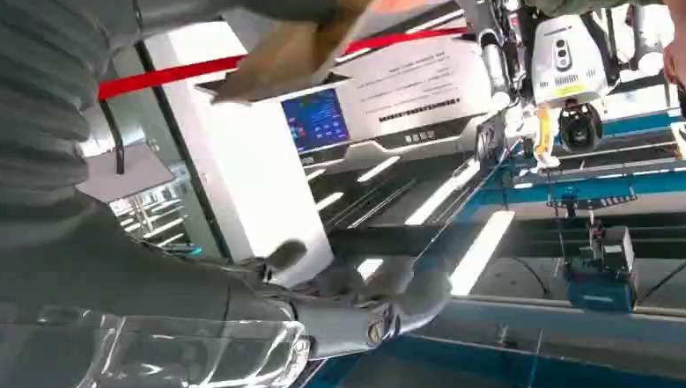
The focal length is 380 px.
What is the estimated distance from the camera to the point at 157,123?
3.76 m

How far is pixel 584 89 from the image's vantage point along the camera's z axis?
1552 mm

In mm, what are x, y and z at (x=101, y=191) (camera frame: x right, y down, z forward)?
(-823, -9, 1300)

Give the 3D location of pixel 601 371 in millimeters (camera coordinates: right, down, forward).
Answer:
(1212, 836, 1760)

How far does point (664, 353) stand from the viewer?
1.84 m

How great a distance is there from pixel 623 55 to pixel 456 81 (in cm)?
508.9

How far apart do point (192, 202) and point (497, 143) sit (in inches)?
147.15

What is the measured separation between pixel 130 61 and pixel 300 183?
1.93 meters

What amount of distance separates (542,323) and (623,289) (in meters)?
0.53

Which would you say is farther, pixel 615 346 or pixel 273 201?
pixel 273 201

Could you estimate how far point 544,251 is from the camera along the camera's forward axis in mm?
2986

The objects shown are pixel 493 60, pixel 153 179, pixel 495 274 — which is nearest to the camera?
pixel 153 179

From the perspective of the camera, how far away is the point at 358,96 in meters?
7.48

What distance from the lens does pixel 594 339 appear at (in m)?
2.00

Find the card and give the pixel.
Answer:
(277, 58)

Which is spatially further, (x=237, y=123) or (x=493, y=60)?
(x=237, y=123)

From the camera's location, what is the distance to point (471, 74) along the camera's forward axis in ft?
20.34

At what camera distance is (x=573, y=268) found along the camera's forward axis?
186.7cm
